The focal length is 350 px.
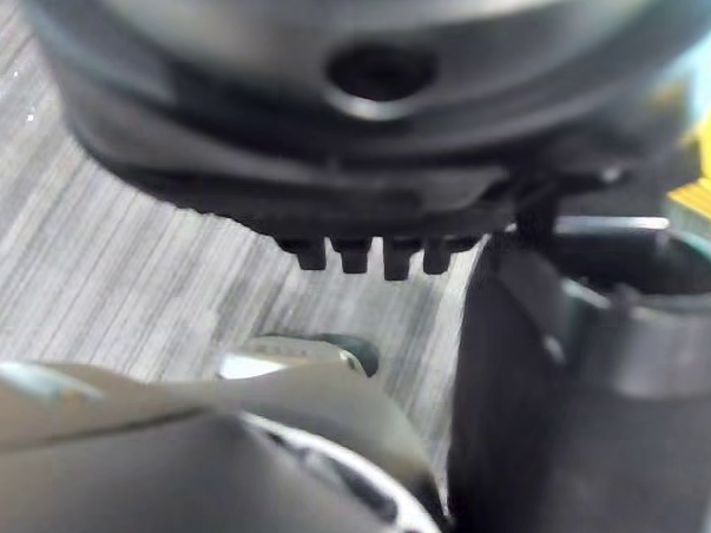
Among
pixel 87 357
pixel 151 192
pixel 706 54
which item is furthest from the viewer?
pixel 87 357

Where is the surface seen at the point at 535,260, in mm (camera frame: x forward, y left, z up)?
(48, -25, 1)

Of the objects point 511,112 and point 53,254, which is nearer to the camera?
point 511,112

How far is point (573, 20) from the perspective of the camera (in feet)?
0.13

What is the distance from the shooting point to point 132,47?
0.146 feet

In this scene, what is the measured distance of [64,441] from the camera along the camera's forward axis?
0.164 feet

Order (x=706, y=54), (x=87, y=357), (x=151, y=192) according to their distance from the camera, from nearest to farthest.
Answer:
(x=706, y=54) < (x=151, y=192) < (x=87, y=357)

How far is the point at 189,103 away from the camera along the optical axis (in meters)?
0.05

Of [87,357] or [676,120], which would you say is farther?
[87,357]

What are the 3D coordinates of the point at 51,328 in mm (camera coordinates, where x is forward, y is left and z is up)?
(565, 477, -98)

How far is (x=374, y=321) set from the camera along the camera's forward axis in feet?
1.91

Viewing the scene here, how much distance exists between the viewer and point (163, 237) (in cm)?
58.8

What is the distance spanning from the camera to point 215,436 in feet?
0.19

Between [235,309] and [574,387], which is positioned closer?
[574,387]

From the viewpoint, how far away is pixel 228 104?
48mm

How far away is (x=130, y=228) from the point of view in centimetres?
58.9

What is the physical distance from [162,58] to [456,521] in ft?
0.29

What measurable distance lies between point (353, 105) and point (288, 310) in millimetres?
551

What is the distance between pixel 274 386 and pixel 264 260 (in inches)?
18.85

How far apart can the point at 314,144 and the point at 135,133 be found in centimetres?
2.6

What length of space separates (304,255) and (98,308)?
592 mm

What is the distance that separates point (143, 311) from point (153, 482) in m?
0.61

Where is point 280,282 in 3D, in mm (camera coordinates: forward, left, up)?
(585, 124, -28)
